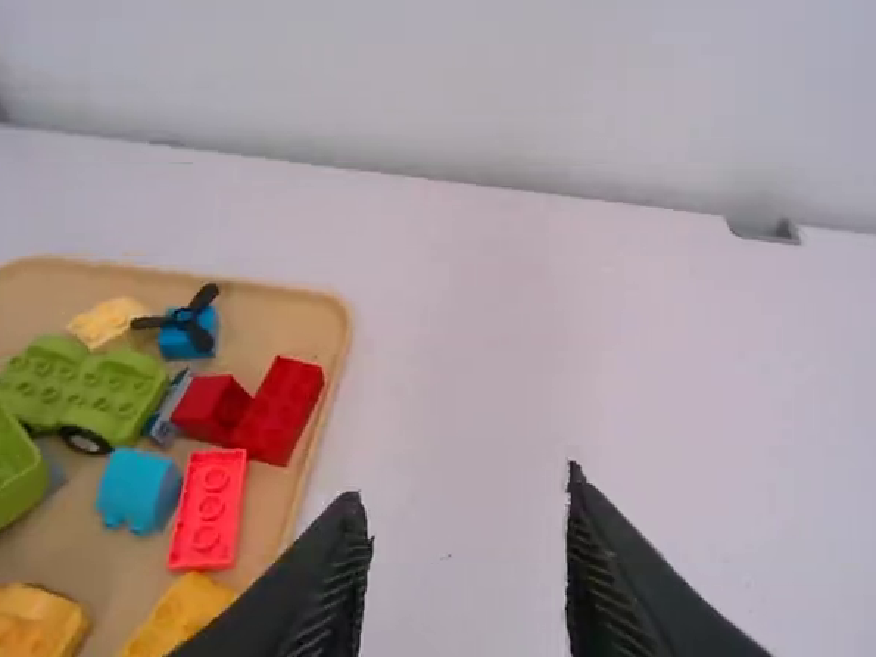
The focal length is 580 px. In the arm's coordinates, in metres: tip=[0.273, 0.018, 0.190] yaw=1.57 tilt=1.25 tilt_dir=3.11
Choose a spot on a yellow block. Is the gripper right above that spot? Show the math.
Yellow block: at (180, 613)
Spot straight below the gripper: below the picture
Offset right in the picture ≈ -0.119 m
Offset up in the picture ≈ 0.048 m
Picture right, in the arm's axes = (cos(yaw), sin(yaw)) = (cos(1.57), sin(1.57)) = (0.001, 1.000)
Picture up, in the arm's axes = (-sin(yaw), cos(yaw)) = (-1.000, 0.001)
Move = offset right · picture right + offset up · picture up = -0.119 · (0.001, 1.000) + 0.048 · (-1.000, 0.001) = (-0.048, -0.119) m
Target = tip + move = (0.273, 0.018) + (-0.048, -0.119) = (0.225, -0.101) m
Length of the move = √((-0.048)² + (-0.119)²) = 0.128 m
Lined up (within 0.02 m)? 0.128 ≥ 0.02, so no
